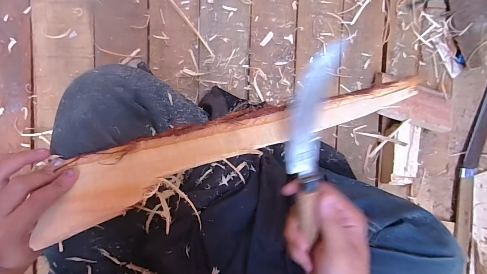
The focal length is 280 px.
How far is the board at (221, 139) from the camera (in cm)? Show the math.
Opposite edges: (29, 238), (416, 77)
Physical size: about 38.0 cm
Size in pixels = sqrt((416 - 29)^2 + (238 - 77)^2) = 419 px
Distance from the camera = focal length * physical size / size in pixels = 280 * 38.0 / 419 = 25.4 cm
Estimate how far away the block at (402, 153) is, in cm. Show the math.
Opposite edges: (410, 123), (397, 185)
Physical size: about 12.3 cm
Size in pixels = sqrt((410 - 397)^2 + (185 - 123)^2) = 63 px
Distance from the camera = focal length * physical size / size in pixels = 280 * 12.3 / 63 = 54.7 cm
